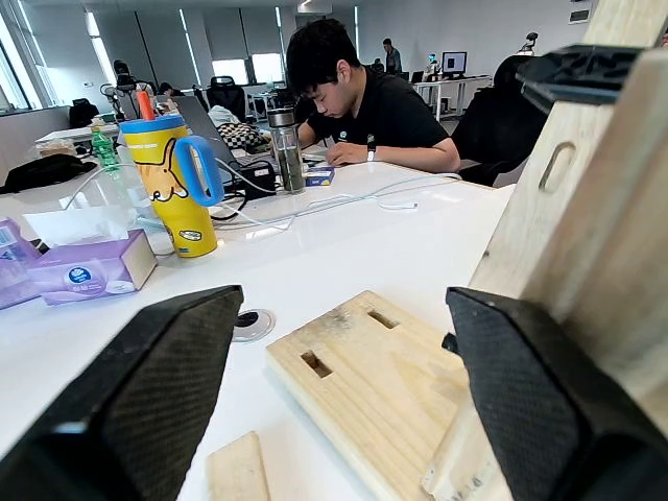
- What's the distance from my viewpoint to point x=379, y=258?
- 0.470 m.
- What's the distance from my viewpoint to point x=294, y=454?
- 0.225 m.
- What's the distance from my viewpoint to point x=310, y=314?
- 0.368 m.
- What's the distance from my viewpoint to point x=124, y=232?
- 0.448 m.
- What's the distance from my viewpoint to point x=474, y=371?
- 0.079 m.
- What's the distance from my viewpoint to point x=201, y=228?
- 0.513 m.
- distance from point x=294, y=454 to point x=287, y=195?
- 0.641 m.
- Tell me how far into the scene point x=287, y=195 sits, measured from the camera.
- 0.772 m.
